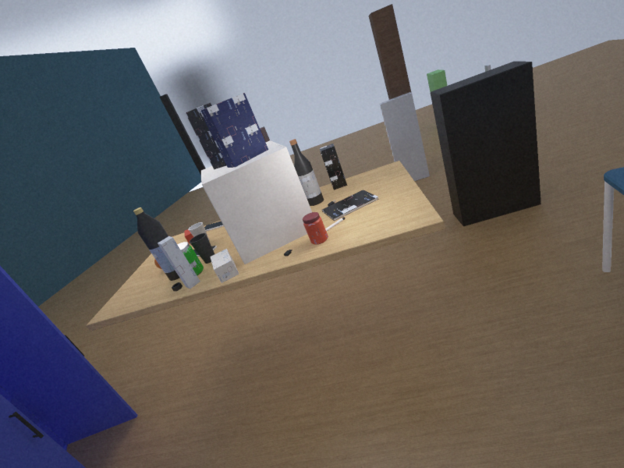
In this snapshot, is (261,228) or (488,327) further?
(488,327)

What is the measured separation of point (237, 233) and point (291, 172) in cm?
29.2

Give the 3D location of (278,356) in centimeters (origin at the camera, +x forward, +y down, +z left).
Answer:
(169.4, 62.4, 17.2)

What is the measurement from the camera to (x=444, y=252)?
1950 millimetres

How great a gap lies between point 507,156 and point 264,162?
4.874 feet

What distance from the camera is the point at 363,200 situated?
53.29 inches

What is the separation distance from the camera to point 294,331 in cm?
181.9

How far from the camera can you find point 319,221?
3.766 feet

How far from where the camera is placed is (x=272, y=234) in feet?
4.090

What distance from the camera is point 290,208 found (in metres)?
1.235

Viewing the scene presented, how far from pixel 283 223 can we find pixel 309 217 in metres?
0.133

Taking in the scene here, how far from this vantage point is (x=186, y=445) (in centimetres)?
142.7

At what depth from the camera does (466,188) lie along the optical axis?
6.518ft

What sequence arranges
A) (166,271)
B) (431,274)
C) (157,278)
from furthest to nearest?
(431,274) → (157,278) → (166,271)

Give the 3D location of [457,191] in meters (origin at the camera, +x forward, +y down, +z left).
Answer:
(1.998, -0.255, -0.871)

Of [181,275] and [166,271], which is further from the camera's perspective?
[166,271]

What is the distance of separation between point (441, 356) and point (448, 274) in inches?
21.29
